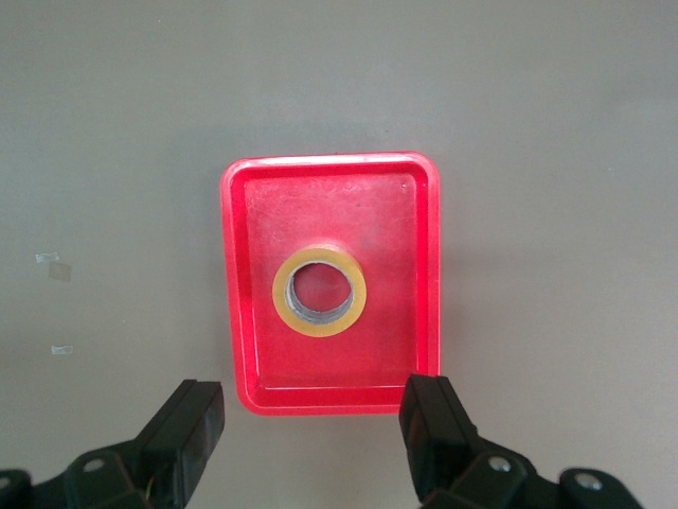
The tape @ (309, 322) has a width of 113 mm.
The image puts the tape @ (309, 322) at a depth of 504 mm.
